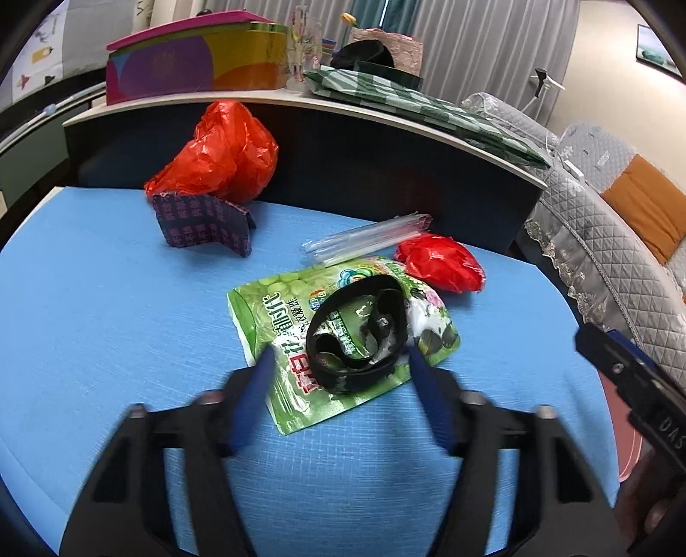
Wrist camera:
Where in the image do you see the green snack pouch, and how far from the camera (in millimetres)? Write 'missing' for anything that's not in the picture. <274, 325>, 147 millimeters
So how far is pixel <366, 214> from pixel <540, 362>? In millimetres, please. 208
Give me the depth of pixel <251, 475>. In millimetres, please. 91
